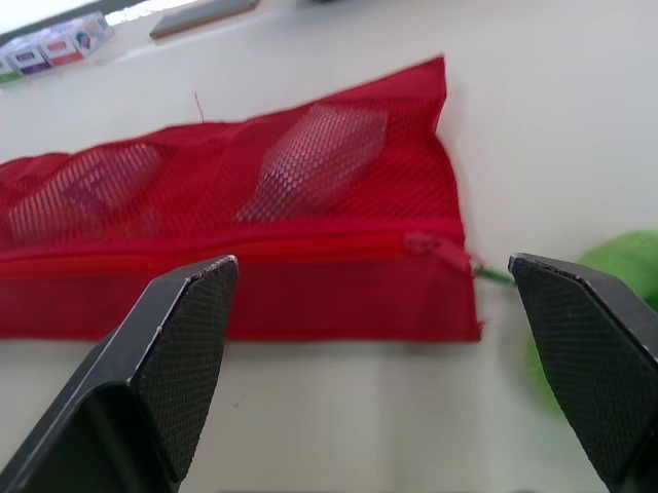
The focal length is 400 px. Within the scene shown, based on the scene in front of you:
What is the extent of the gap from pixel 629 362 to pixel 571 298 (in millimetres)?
16

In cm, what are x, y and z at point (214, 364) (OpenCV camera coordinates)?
(-2.4, 2.4, 8.2)

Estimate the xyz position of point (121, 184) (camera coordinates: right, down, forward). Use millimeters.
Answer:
(-118, -35, 226)

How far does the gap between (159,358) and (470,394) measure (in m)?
0.10

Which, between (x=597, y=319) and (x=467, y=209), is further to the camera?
(x=467, y=209)

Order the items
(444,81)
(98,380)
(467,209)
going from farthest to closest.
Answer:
(444,81) > (467,209) > (98,380)

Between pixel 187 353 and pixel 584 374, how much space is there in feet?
0.23

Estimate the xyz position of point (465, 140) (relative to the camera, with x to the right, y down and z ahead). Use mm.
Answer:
(71, -56, 212)

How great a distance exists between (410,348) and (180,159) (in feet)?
0.57

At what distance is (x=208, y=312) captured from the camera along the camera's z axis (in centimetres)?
8.0

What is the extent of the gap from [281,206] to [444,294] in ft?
0.25

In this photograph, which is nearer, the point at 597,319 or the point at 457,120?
the point at 597,319

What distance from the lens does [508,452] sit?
0.11 meters

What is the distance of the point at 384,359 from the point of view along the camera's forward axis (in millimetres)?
141

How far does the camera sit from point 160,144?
0.811 ft

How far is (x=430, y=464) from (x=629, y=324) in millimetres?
76

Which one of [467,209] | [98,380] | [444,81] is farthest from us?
[444,81]

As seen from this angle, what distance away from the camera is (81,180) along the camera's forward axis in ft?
0.75

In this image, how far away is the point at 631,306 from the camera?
67mm

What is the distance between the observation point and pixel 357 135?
19.5 centimetres

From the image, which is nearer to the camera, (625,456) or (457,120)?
(625,456)

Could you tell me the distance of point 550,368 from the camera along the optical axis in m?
0.08

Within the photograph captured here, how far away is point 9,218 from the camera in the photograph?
221 millimetres
